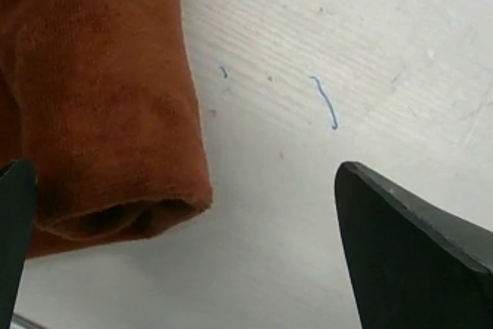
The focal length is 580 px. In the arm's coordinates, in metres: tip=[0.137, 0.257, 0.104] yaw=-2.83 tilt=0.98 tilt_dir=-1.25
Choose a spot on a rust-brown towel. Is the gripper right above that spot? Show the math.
Rust-brown towel: at (34, 39)
Spot straight below the gripper: (186, 175)
Offset right in the picture ≈ -0.048 m
Offset up in the picture ≈ 0.042 m
Picture right, in the arm's axes = (cos(yaw), sin(yaw)) = (cos(-2.83), sin(-2.83)) = (-0.952, -0.307)
Picture up, in the arm's axes = (-sin(yaw), cos(yaw)) = (0.307, -0.952)
Move = offset right * picture right + offset up * picture up = -0.048 * (-0.952, -0.307) + 0.042 * (0.307, -0.952) = (0.059, -0.025) m
New position = tip + move = (0.137, 0.257) + (0.059, -0.025) = (0.196, 0.232) m
Length of the move = sqrt(0.059^2 + (-0.025)^2) = 0.064 m
Lined up (within 0.02 m)? 0.064 >= 0.02, so no
